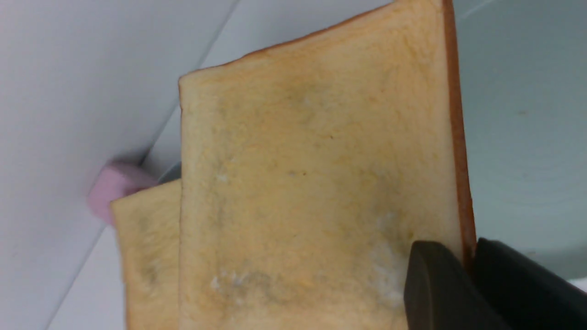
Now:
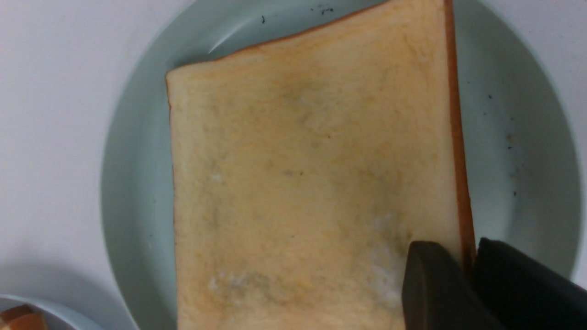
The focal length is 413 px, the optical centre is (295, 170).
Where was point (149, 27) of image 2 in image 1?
out of view
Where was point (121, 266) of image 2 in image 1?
hidden
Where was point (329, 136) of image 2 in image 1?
moved
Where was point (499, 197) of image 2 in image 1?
out of view
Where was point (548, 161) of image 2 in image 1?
out of view
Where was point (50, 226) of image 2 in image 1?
hidden
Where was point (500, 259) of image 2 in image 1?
on the gripper
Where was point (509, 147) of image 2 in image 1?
out of view
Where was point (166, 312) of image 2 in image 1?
hidden
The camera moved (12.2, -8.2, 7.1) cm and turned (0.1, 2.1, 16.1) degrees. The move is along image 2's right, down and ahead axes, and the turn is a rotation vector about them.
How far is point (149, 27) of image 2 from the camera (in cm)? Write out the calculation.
Same point in image 1: out of view, so can't triangulate
Depth ≈ 21.0 cm
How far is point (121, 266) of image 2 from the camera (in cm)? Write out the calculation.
Same point in image 1: hidden, so can't triangulate
Depth ≈ 19.1 cm
